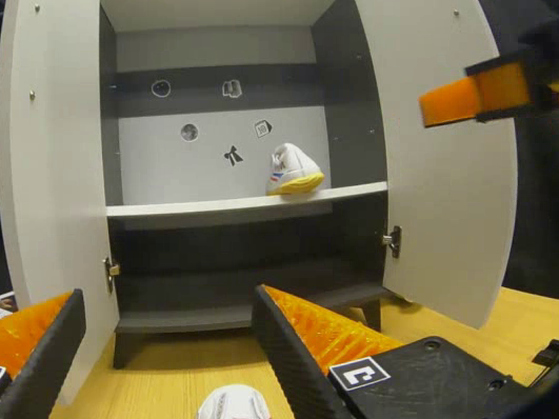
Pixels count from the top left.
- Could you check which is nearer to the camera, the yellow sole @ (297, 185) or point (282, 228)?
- The yellow sole @ (297, 185).
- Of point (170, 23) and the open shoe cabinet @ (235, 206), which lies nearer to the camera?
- The open shoe cabinet @ (235, 206).
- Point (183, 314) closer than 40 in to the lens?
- Yes.
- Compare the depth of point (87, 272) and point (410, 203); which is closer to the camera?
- Point (87, 272).
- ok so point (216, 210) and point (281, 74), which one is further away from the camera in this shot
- Point (281, 74).
